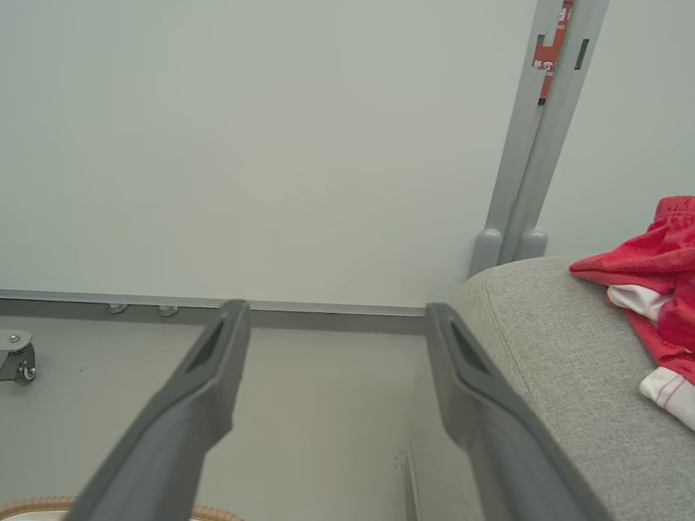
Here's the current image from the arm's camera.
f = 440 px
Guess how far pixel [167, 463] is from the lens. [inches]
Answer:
2.6 inches.
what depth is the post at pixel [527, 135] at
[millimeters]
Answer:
641 millimeters.
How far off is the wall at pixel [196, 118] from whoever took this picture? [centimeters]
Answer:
63.1 centimeters.
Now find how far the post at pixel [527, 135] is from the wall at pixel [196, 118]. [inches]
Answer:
18.2 inches.
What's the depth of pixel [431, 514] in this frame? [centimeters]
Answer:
36.0 centimeters.
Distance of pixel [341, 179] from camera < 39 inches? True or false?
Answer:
True.
